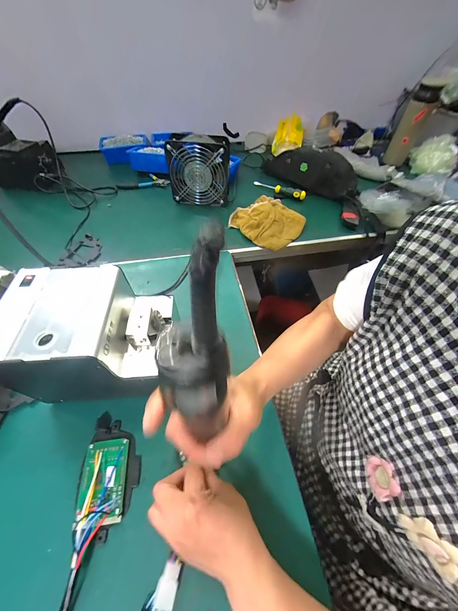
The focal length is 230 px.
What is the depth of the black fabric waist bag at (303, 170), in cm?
69.2
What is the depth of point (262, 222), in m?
0.559
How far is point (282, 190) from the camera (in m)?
0.666
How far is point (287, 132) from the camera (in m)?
0.739
